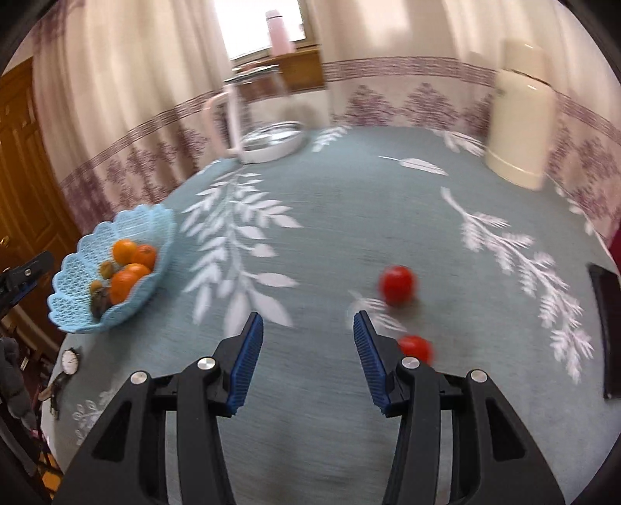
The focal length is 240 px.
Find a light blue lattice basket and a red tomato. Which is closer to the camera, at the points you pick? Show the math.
Light blue lattice basket: at (151, 225), depth ≈ 28.9 cm
Red tomato: at (398, 281), depth ≈ 16.6 cm
Depths: 16.6 < 28.9
Answer: red tomato
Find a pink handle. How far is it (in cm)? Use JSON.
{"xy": [216, 100], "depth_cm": 34.3}
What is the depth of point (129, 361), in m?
0.17
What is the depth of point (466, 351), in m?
0.13
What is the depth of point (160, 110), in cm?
55.7
